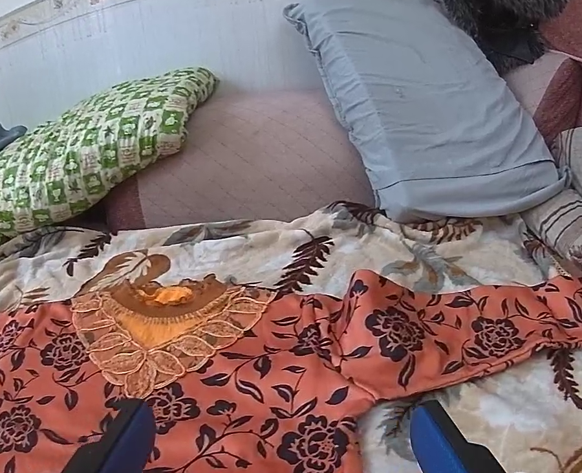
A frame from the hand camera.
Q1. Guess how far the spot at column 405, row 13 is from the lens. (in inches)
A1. 29.6 in.

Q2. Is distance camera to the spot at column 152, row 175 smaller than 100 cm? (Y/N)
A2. Y.

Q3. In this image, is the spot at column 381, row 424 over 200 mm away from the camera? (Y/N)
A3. Y.

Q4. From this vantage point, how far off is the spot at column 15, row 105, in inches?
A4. 35.8 in.

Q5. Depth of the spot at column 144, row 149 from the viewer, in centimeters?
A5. 65.3 cm.

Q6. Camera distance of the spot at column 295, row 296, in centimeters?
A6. 51.0 cm.

